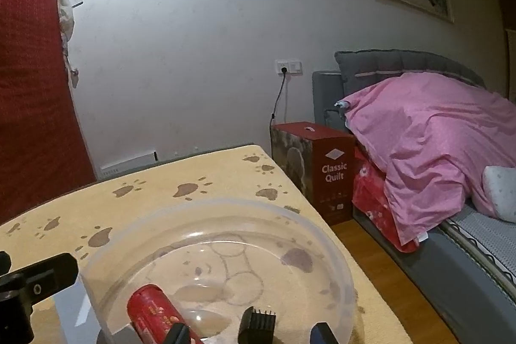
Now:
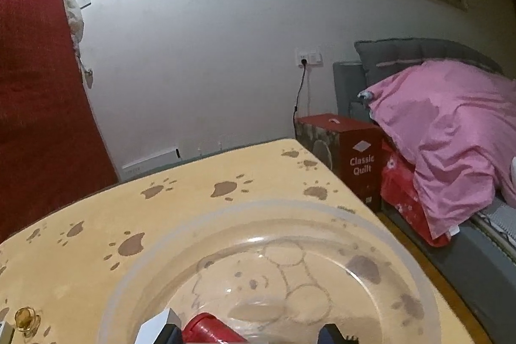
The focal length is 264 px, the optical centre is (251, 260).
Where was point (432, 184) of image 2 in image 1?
[402, 191]
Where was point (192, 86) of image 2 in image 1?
[173, 90]
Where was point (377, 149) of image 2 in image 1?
[350, 157]
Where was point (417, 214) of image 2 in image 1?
[386, 220]
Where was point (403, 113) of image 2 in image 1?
[376, 122]
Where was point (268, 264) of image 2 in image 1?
[213, 255]
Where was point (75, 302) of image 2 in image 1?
hidden
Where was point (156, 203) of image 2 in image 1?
[125, 201]
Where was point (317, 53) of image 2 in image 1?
[298, 62]
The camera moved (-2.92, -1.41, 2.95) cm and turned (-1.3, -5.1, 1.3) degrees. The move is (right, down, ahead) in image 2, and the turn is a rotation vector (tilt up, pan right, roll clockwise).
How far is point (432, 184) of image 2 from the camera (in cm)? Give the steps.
Same point in image 1: (402, 191)
Lens distortion: too large to triangulate
Depth ≈ 88.4 cm
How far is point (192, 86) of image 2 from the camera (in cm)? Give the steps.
Same point in image 1: (173, 90)
Lens distortion: too large to triangulate
Depth ≈ 129.0 cm
